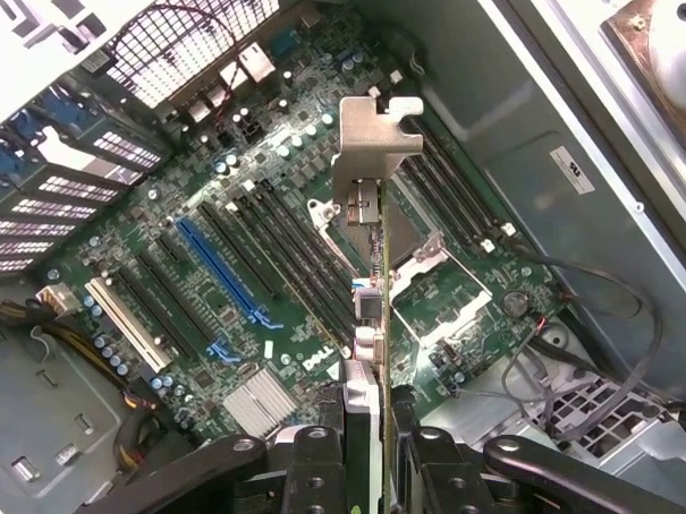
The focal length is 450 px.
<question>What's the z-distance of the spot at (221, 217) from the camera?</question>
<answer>Maybe 345 mm.</answer>
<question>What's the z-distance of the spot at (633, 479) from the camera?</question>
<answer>Maybe 287 mm.</answer>
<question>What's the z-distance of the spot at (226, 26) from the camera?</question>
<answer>Maybe 279 mm.</answer>
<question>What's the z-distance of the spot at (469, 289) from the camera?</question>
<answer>Maybe 356 mm.</answer>
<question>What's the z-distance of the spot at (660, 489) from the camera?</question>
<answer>Maybe 289 mm.</answer>
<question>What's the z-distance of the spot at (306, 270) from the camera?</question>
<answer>Maybe 348 mm.</answer>
